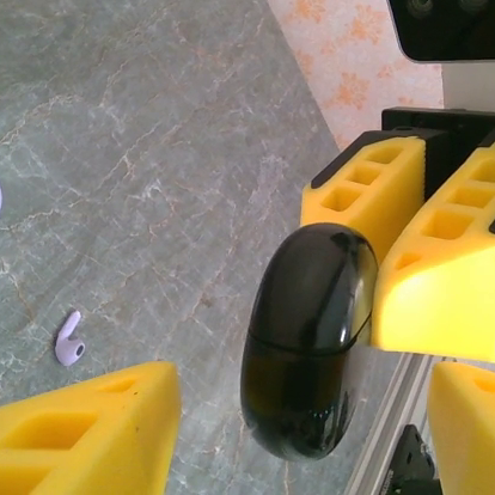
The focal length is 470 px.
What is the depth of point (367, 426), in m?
0.507
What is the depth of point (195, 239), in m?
0.395
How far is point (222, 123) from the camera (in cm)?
47.7
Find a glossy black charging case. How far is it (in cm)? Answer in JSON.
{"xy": [304, 366], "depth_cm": 8.3}
